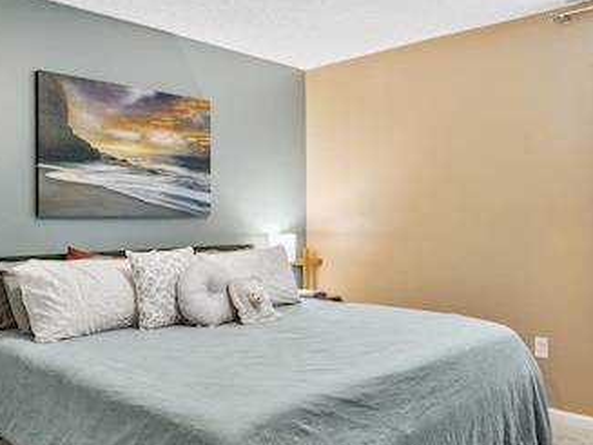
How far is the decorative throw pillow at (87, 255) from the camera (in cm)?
329.5
